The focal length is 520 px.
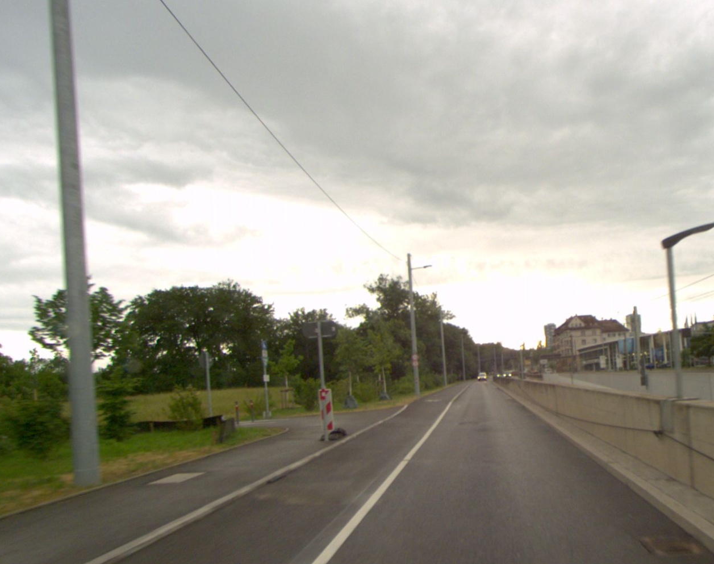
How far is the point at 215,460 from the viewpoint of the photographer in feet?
37.6

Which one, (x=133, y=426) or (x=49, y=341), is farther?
(x=49, y=341)

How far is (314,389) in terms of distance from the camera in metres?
27.7

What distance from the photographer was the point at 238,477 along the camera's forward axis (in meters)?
9.11

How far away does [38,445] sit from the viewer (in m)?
12.0

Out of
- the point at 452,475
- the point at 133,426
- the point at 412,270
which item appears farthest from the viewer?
the point at 412,270

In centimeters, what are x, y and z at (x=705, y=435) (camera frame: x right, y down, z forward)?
(351, 150, 442)

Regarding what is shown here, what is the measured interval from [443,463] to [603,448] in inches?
121

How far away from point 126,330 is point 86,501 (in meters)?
11.7

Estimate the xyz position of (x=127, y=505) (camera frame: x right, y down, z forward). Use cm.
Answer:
(-310, 315, 775)

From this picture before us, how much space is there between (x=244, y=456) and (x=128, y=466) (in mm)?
2173

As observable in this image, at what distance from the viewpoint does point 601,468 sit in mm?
7105

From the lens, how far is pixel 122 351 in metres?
18.4

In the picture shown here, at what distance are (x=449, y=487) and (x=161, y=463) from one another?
7116mm

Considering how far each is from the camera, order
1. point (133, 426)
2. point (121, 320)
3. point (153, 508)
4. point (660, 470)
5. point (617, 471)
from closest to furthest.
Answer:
point (660, 470) < point (617, 471) < point (153, 508) < point (133, 426) < point (121, 320)

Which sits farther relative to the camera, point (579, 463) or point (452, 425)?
point (452, 425)

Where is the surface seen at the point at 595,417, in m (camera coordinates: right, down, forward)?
(4.80, 2.66, 9.42)

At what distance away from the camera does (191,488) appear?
8565 millimetres

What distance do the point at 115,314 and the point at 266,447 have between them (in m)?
7.78

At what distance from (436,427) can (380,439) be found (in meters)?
2.75

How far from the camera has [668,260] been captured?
584cm

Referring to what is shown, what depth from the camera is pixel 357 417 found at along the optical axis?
21.1 m

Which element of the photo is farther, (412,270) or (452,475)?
(412,270)
